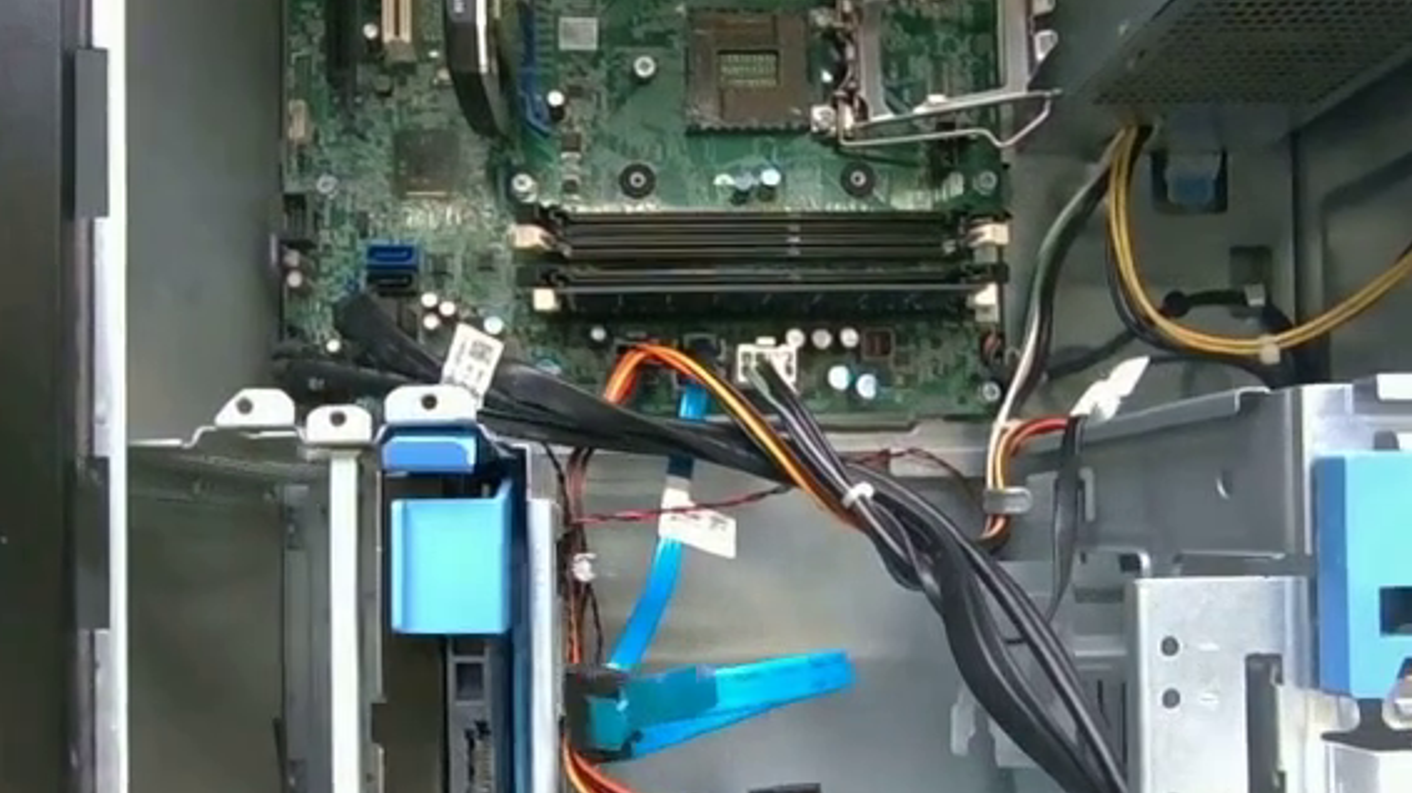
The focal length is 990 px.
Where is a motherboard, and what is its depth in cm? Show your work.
Pixel: (562, 143)
Edges: (285, 164), (1001, 164)
Apparent span = 1001 − 285 = 716 px
True span ≈ 24.2 cm
Distance from the camera = focal length × true span / apparent span = 990 × 24.2 / 716 = 33.5 cm
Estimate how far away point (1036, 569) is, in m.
0.291
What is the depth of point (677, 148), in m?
0.335
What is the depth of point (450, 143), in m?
0.333
